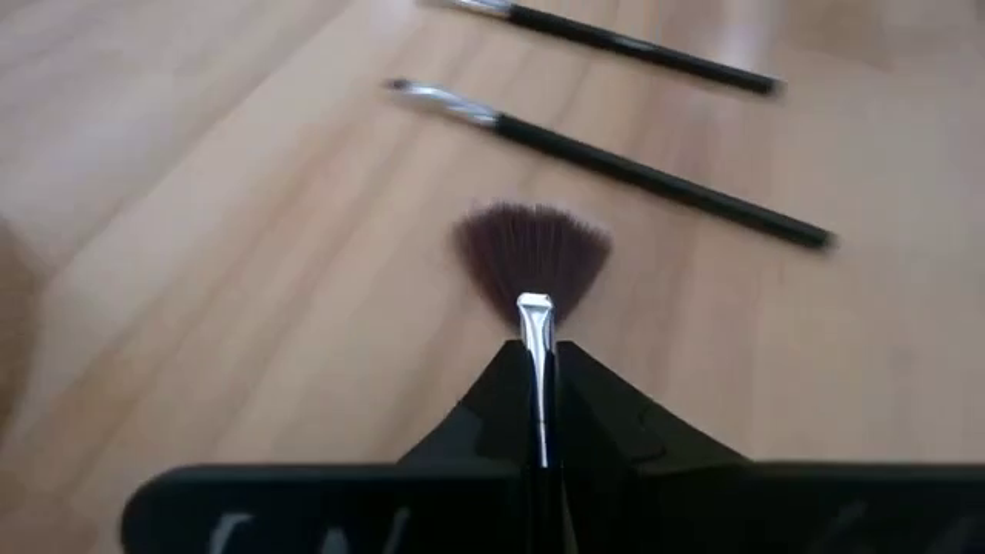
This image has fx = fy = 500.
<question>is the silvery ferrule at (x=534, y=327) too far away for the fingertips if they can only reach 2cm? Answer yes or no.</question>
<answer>No.</answer>
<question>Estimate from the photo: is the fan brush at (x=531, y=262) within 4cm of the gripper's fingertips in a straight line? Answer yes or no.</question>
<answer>Yes.</answer>
